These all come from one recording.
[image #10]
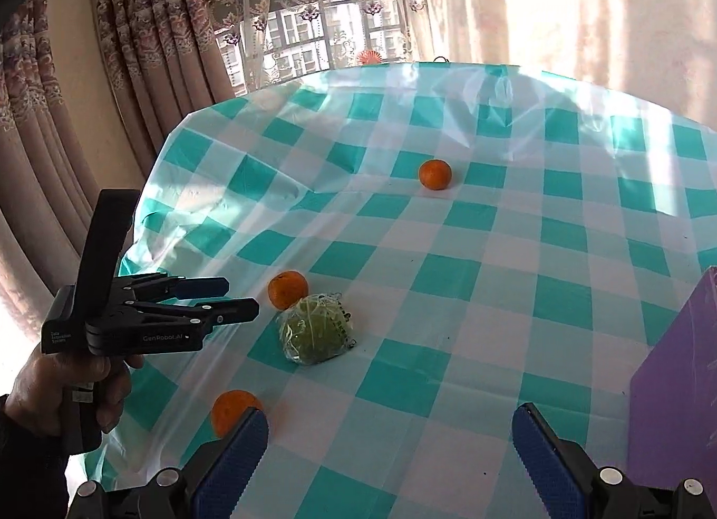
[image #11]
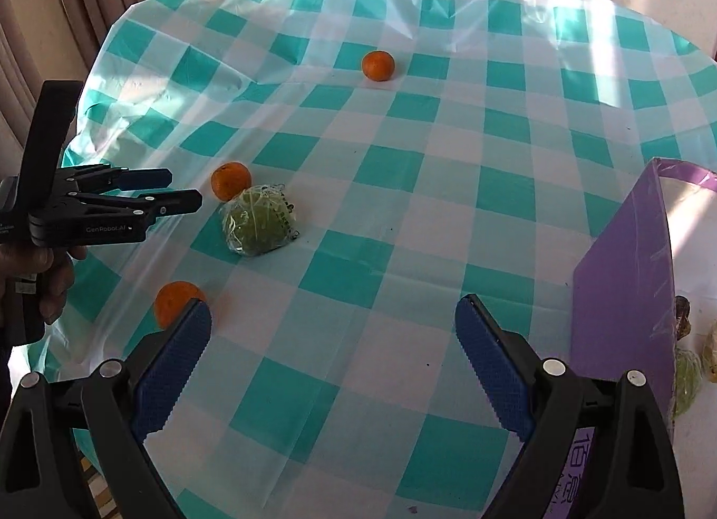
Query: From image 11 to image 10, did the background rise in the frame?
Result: No.
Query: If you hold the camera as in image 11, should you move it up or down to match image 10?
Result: Up.
